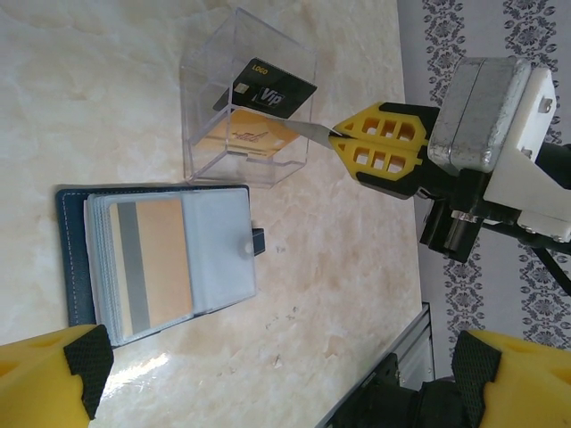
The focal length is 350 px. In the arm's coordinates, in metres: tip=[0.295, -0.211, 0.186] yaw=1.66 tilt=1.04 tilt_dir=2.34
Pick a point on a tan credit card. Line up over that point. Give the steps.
Tan credit card: pixel (159, 259)
Spot straight below the gripper: (41, 297)
Error right in the image ≈ 0.065 m
Error up in the image ≈ 0.022 m
Image right, in the arm's axes = (cos(yaw), sin(yaw)) = (cos(1.66), sin(1.66)) = (-0.089, 0.996)
Image up, in the arm's axes = (-sin(yaw), cos(yaw)) = (-0.996, -0.089)
Move = error right × image right + error up × image up = 0.065 × (-0.089, 0.996) + 0.022 × (-0.996, -0.089) = (-0.028, 0.063) m
New position = tip + move = (0.295, -0.211) + (-0.028, 0.063) = (0.267, -0.148) m
Length of the move = √((-0.028)² + 0.063²) = 0.069 m
Lined up to begin with (within 0.02 m)? 0.069 ≥ 0.02, so no
